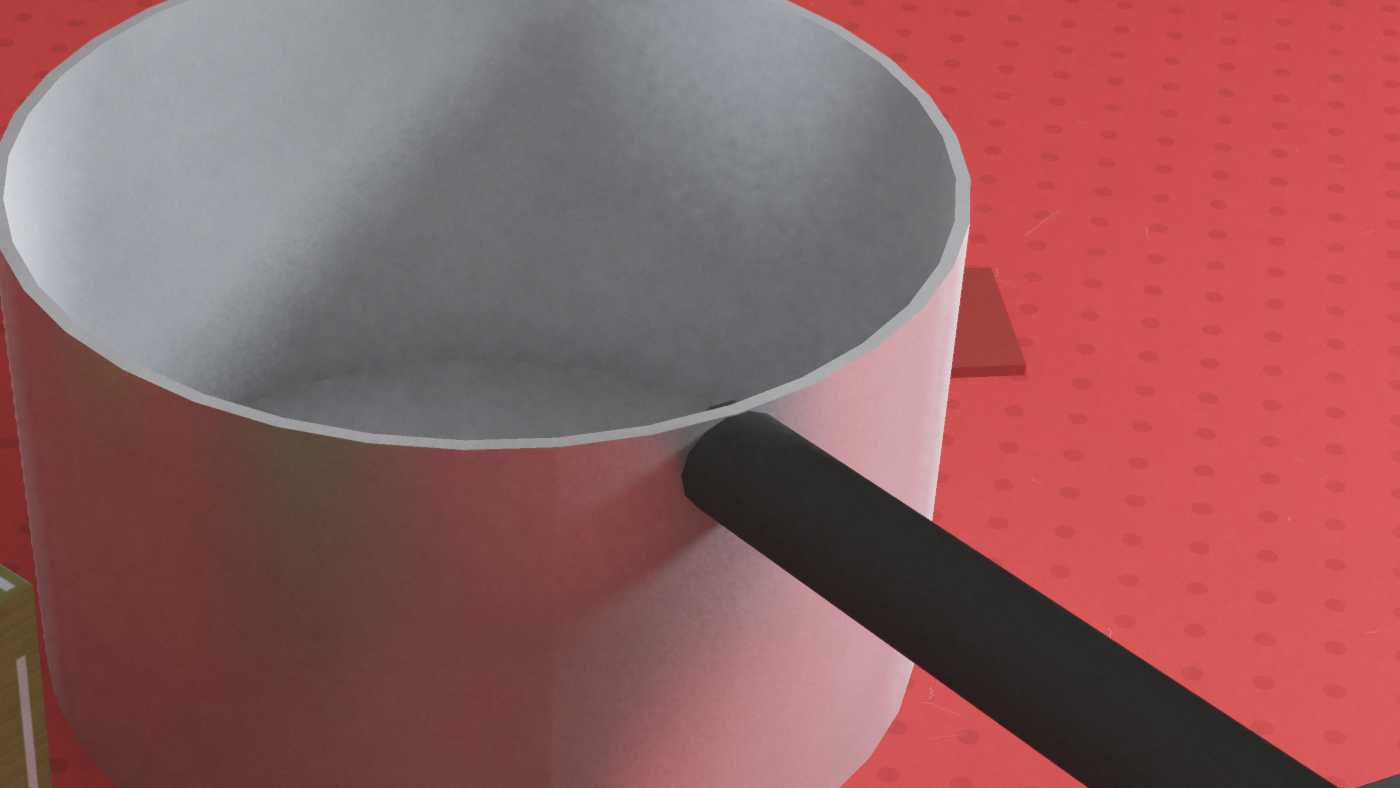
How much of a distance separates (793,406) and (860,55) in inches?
5.28

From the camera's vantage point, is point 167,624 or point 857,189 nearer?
point 167,624

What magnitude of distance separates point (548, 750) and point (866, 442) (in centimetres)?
8.6

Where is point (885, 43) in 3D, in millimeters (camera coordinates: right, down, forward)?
(54, -102, 989)

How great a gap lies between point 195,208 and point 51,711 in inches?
4.88

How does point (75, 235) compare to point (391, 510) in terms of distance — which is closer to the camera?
point (391, 510)

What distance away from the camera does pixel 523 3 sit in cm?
78.6

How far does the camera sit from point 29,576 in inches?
30.22

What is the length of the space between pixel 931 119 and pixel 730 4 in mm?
71

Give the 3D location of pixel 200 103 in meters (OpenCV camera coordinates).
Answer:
(-0.113, -0.066, 0.768)

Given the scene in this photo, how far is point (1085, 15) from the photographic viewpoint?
1.007 m

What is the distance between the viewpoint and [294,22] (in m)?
0.775

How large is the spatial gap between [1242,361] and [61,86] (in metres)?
0.309

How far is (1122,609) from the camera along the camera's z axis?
77.2 cm

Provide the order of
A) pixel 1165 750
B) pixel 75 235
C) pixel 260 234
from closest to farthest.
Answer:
pixel 1165 750 → pixel 75 235 → pixel 260 234

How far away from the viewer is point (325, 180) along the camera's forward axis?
80.0 centimetres

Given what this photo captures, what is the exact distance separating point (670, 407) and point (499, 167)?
0.072 meters

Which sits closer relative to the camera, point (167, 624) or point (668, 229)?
point (167, 624)

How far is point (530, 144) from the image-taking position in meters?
0.806

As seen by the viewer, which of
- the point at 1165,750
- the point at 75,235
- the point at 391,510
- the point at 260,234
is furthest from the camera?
the point at 260,234

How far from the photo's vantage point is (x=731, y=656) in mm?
665

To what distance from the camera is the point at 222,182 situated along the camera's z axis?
2.571 ft

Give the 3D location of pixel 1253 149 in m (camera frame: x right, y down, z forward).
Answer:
(0.154, -0.068, 0.946)
